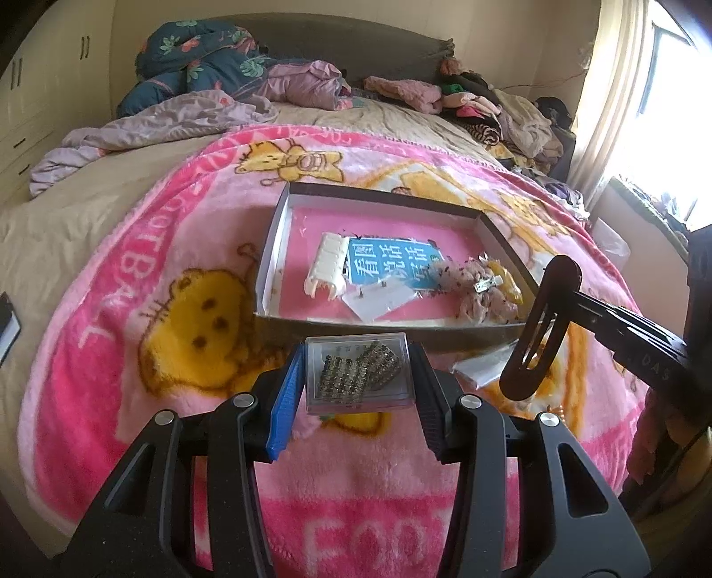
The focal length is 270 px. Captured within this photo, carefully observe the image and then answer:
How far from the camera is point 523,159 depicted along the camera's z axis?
4.682 feet

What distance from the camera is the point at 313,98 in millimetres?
970

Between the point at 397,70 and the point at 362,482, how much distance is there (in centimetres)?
214.4

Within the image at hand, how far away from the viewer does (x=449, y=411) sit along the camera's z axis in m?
0.070

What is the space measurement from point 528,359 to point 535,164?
189.1 centimetres

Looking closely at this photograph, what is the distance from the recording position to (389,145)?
67.0 centimetres

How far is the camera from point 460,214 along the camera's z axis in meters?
0.398

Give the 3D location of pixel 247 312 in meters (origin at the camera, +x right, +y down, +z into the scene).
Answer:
(-0.094, 0.025, 0.226)

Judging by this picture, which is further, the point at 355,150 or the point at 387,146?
the point at 387,146

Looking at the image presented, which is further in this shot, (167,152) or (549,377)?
(167,152)

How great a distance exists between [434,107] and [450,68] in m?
0.470

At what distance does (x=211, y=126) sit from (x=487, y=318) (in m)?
0.791

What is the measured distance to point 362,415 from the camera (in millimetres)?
190

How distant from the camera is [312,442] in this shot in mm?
169

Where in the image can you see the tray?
(285, 212)

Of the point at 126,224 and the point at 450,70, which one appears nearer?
the point at 126,224

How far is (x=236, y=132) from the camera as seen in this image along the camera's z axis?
19.59 inches

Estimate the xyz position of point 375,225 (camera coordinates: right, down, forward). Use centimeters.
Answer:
(2.7, -7.8, 36.2)
